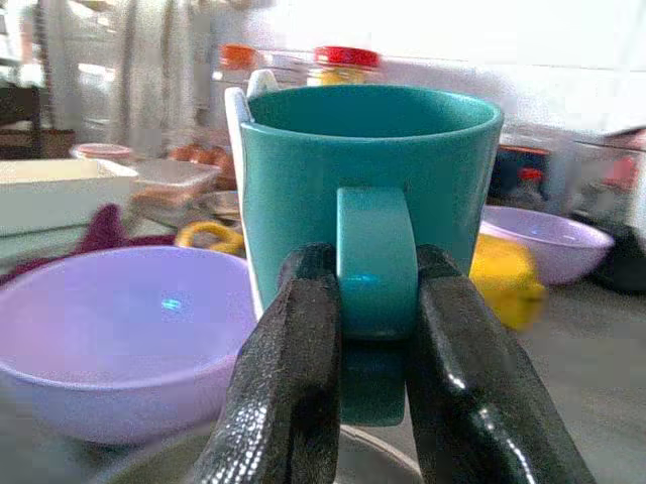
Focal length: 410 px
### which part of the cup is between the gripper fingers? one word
Handle

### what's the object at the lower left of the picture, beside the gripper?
It's a light purple plastic bowl.

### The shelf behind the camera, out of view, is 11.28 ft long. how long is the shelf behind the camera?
The shelf behind the camera is 11.28 ft long.

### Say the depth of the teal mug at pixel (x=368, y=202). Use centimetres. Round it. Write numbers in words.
Nine centimetres

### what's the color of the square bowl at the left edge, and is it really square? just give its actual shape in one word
Round

